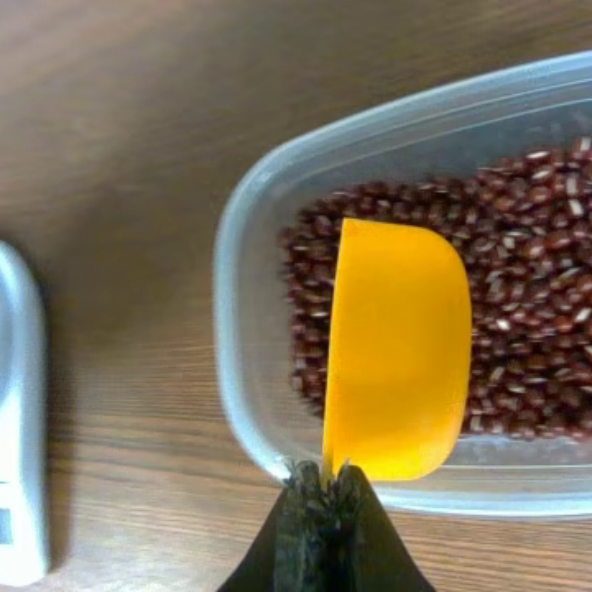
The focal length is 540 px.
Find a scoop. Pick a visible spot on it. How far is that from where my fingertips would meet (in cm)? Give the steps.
Where the fingertips would meet: pixel (334, 491), depth ≈ 9.5 cm
Scoop: pixel (400, 328), depth ≈ 11.0 cm
Ahead = object depth - fingertip depth = 11.0 - 9.5 = 1.5 cm
Right of the fingertips ≈ 1.3 cm
Down from the fingertips ≈ -2.8 cm
Total distance = sqrt(ahead^2 + right^2 + down^2) = sqrt(1.5^2 + 1.3^2 + (-2.8)^2) = 3.4 cm
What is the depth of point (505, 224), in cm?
17.9
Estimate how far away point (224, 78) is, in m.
0.300
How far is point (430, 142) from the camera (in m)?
0.170
